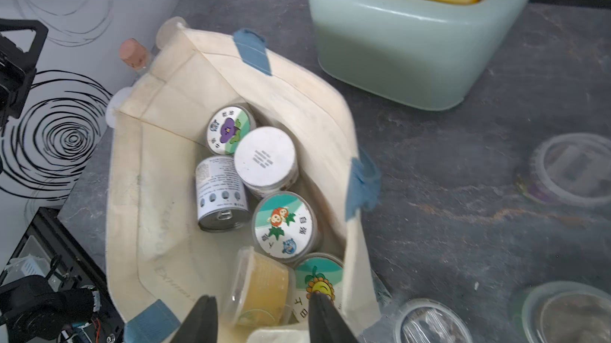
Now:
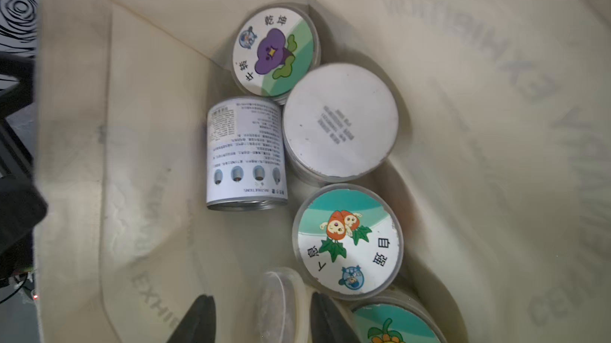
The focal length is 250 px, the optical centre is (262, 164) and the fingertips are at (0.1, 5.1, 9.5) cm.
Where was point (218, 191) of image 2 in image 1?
[203, 210]
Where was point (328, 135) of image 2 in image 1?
[259, 164]
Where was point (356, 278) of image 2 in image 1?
[291, 246]
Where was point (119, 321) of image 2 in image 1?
[148, 286]
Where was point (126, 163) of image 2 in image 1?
[150, 195]
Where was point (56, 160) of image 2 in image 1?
[118, 193]
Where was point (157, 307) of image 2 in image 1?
[170, 282]
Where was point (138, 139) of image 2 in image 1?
[156, 183]
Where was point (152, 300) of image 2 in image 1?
[167, 279]
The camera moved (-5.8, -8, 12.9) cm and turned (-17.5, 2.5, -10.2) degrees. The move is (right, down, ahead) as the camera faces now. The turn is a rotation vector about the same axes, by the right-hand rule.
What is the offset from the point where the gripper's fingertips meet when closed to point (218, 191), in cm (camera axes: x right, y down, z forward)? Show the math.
Same point in image 1: (203, 210)
Lens distortion: small
Corrected for the turn = (203, 210) rotated by (17.5, -2.5, 10.2) degrees = (191, 121)
Disparity in y = 121 - 191 = -70 px
Pixels from centre = 121 - 164 = -43 px
Depth = (focal length × move down - pixels from centre × move ahead) / disparity = (250 × (-8) - (-43) × 12.9) / (-70) = (-2000 - (-554.7)) / (-70) = -1445.3 / (-70) = 20.6 cm
Right of the camera = (x - centre x) × depth / focal length = (218 - 262) × 20.6 / 250 = -3.6 cm
Down from the camera = (y - centre y) × depth / focal length = (191 - 164) × 20.6 / 250 = 2.2 cm
Offset = (right, down, depth) - fingertips = (-3.6, 2.2, 20.6) - (0.1, 5.1, 9.5) = (-3.7, -2.9, 11.1) cm
Between the fingers? no
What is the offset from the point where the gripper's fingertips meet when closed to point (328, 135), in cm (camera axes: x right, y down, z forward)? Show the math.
Same point in image 1: (259, 164)
Lens distortion: small
Corrected for the turn = (259, 164) rotated by (17.5, -2.5, 10.2) degrees = (255, 84)
Disparity in x = 255 - 328 = -73 px
Pixels from centre = 255 - 262 = -7 px
Depth = (focal length × move right - pixels from centre × move ahead) / disparity = (250 × (-5.8) - (-7) × 12.9) / (-73) = (-1450 - (-90.3)) / (-73) = -1359.7 / (-73) = 18.6 cm
Right of the camera ≈ 4.9 cm
Down from the camera ≈ -2.0 cm
Offset = (right, down, depth) - fingertips = (4.9, -2.0, 18.6) - (0.1, 5.1, 9.5) = (4.8, -7.1, 9.1) cm
Between the fingers? no
